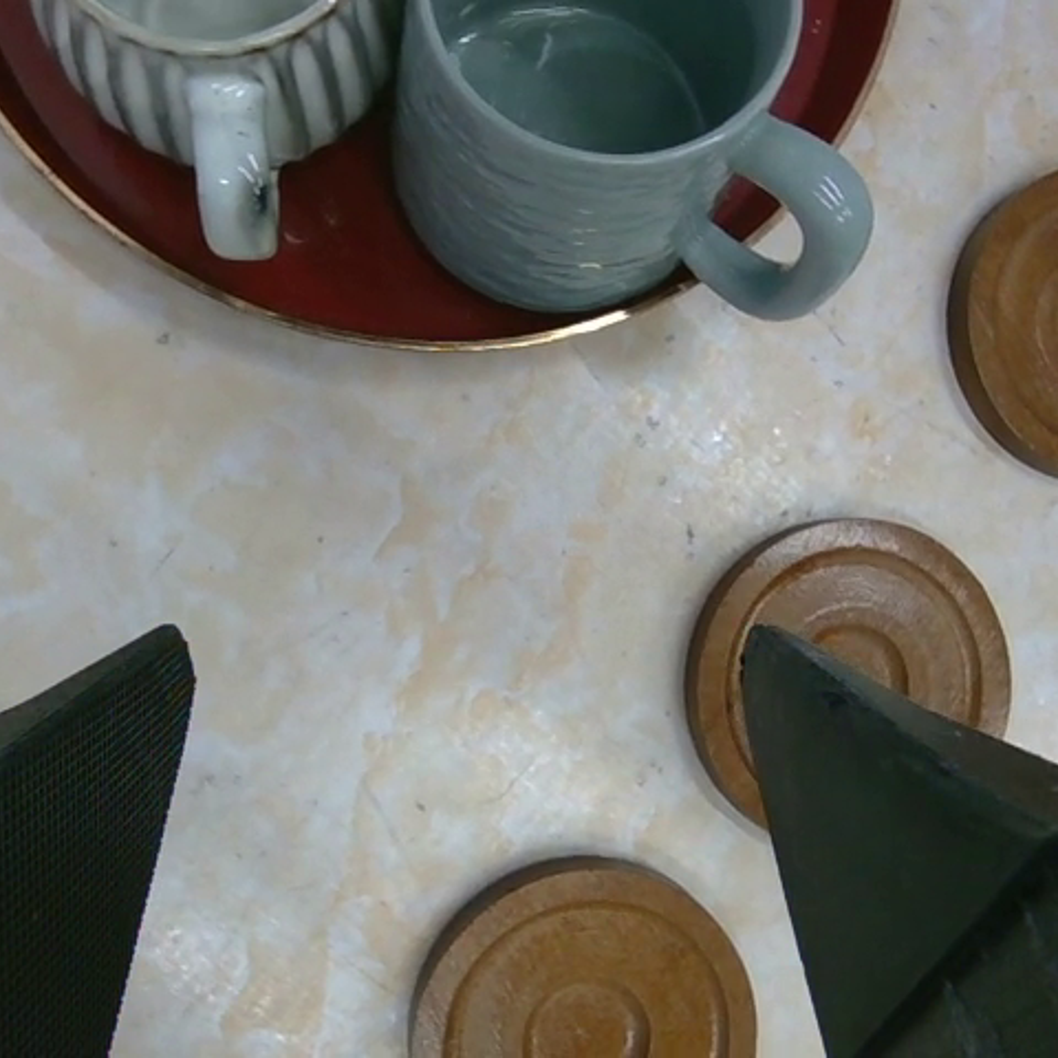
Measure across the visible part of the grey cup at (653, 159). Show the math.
Real size ≈ 11.4 cm
Edge pixels: (395, 159), (843, 159)
Size in pixels = 843 − 395 = 448 px
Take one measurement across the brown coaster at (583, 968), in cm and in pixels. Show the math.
Real size ≈ 9.7 cm
Edge pixels: (430, 957), (739, 957)
Size in pixels = 739 − 430 = 309 px
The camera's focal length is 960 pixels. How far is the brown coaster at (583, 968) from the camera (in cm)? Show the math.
Depth = focal length × real size ÷ size in pixels = 960 × 9.7 ÷ 309 = 30.1 cm
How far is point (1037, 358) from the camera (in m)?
0.320
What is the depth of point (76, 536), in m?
0.286
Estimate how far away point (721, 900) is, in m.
0.310
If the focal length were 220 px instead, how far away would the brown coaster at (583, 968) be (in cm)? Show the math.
Depth = focal length × real size ÷ size in pixels = 220 × 9.7 ÷ 309 = 6.9 cm
